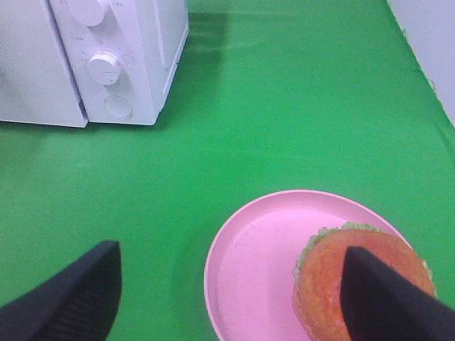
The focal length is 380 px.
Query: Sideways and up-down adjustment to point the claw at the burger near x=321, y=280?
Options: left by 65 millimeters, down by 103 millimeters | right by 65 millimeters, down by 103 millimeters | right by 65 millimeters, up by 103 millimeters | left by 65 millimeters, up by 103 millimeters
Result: right by 65 millimeters, down by 103 millimeters
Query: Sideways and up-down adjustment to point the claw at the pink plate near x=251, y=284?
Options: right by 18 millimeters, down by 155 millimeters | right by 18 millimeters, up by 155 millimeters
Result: right by 18 millimeters, down by 155 millimeters
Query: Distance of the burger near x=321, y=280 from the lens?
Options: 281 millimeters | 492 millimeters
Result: 281 millimeters
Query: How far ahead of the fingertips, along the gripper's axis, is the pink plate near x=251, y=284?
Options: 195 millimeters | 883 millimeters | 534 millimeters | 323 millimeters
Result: 195 millimeters
